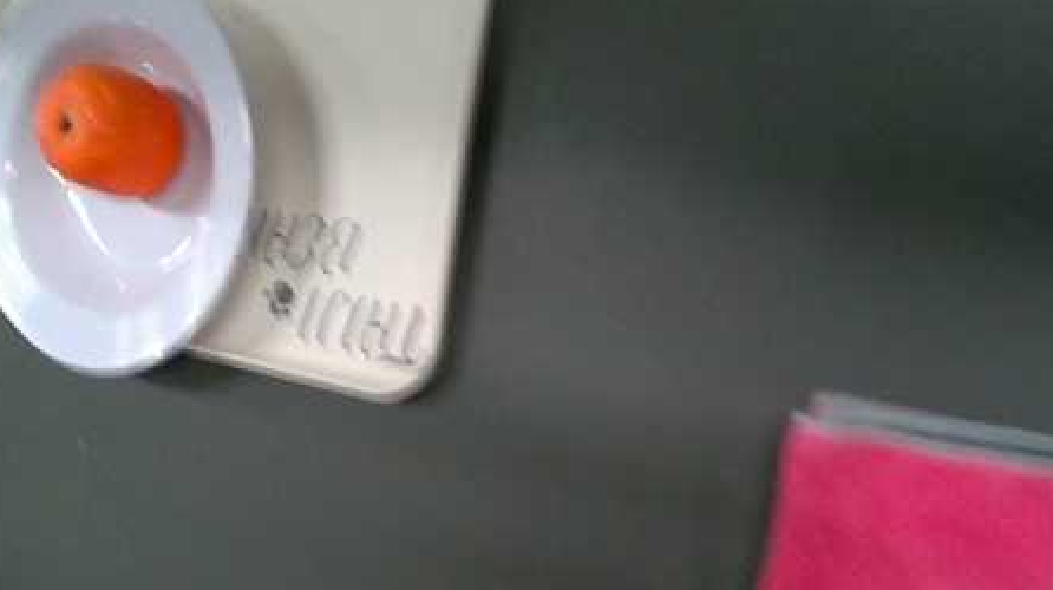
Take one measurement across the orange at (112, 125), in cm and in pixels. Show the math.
True size ≈ 6.4 cm
Edges: (92, 187), (130, 72)
Size in pixels = √((130 - 92)² + (187 - 72)²) = 121 px
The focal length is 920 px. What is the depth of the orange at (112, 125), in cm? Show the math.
Distance from the camera = focal length × true size / size in pixels = 920 × 6.4 / 121 = 48.7 cm
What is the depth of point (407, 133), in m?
0.46
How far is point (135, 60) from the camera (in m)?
0.52
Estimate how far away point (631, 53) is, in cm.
40.8
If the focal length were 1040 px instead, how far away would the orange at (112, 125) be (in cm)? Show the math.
Distance from the camera = focal length × true size / size in pixels = 1040 × 6.4 / 121 = 55.0 cm
